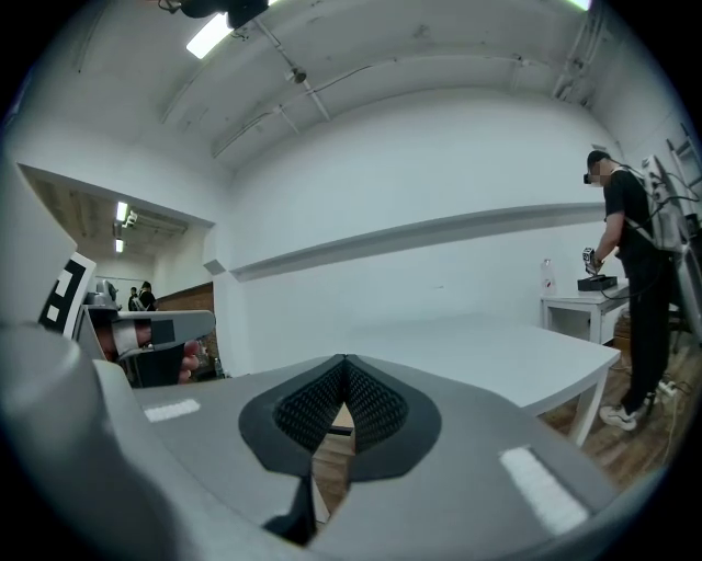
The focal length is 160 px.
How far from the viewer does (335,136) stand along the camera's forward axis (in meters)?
1.410

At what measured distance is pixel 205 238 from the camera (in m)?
1.814

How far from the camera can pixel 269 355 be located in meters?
1.657

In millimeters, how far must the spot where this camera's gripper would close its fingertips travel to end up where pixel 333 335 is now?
1383

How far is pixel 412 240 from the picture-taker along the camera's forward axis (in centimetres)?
123.0

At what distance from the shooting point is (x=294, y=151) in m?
1.586

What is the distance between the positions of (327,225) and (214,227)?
1.641 metres

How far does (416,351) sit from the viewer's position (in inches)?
45.69

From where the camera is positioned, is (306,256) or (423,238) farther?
(306,256)

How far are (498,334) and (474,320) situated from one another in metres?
0.235

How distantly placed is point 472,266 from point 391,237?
26.19 inches

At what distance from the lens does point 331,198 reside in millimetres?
1362

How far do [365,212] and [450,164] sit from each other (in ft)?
2.570

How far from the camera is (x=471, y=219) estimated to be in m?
1.065

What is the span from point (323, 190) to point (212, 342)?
2720 millimetres

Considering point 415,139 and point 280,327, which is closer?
point 415,139

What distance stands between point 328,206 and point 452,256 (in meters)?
1.088

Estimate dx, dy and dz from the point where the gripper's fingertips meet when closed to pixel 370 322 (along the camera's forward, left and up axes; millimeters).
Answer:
(1196, -166, -316)

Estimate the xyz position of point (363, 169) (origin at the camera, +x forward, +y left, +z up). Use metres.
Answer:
(1.278, -0.113, 0.932)

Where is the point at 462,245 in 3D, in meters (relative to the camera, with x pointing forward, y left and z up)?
(1.097, -0.841, 0.235)

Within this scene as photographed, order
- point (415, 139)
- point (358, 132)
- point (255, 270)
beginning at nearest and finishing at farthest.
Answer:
point (415, 139) < point (358, 132) < point (255, 270)

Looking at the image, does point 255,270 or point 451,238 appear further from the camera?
point 255,270

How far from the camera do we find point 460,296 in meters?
1.085

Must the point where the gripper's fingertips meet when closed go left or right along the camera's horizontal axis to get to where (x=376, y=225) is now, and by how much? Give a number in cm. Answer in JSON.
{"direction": "right", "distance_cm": 20.5}

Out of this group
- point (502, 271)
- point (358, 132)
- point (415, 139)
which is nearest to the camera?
point (502, 271)

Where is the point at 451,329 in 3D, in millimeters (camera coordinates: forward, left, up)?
(1087, -747, -388)

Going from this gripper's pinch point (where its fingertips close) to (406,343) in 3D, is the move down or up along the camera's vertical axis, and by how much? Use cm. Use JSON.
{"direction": "down", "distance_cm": 46.1}
